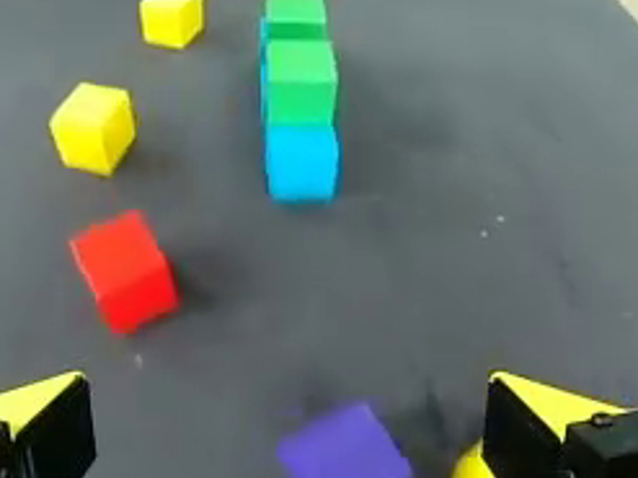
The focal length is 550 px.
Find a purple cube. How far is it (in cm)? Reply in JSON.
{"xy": [347, 466], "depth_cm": 14.9}
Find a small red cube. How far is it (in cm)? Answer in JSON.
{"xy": [122, 262], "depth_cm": 19.5}
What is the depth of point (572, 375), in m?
0.20
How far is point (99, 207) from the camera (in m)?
0.25
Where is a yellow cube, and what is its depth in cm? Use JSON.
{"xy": [94, 125], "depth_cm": 24.4}
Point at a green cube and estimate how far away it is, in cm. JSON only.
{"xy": [300, 94], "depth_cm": 23.4}
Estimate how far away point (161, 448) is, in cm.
17.7
